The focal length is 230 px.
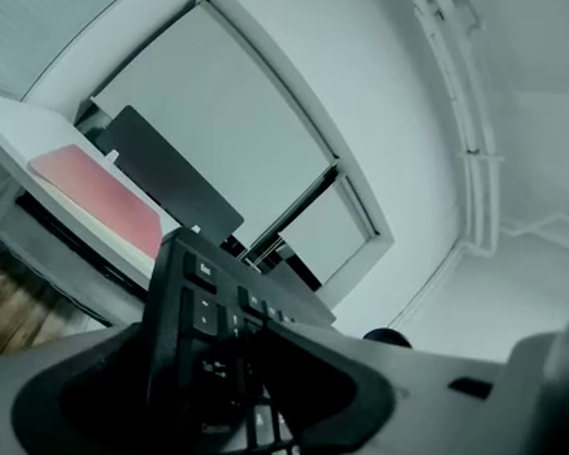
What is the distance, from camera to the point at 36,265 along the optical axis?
0.708 meters

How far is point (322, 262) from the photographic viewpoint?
1919mm

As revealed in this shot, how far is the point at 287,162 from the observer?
1397 millimetres

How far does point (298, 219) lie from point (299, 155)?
461mm

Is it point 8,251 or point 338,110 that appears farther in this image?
point 338,110

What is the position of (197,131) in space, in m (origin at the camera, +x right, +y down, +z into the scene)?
(-0.437, -0.516, 1.075)

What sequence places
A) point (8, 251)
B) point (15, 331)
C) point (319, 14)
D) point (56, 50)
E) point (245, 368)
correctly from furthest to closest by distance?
point (319, 14) → point (8, 251) → point (15, 331) → point (56, 50) → point (245, 368)

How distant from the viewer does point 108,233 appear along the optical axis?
16.21 inches

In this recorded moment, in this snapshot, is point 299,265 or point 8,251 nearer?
point 8,251

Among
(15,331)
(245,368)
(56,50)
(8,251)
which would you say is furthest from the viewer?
(8,251)

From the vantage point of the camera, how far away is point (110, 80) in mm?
782

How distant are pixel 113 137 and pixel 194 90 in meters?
0.501

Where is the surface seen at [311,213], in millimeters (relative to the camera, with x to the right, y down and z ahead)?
(196, -96, 1699)

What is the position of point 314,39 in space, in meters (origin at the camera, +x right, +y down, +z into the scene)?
(0.240, -1.036, 1.097)

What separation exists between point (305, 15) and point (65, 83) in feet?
4.226

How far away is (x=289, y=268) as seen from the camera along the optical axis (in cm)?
138.6

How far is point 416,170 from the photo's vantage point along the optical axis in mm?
1843

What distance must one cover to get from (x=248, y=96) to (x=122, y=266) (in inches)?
43.66

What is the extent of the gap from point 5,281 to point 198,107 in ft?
4.371

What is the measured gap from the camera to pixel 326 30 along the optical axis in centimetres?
111.8

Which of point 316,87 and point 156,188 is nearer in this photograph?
point 156,188

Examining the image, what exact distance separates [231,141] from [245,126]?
117mm

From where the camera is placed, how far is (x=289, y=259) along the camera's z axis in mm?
1772
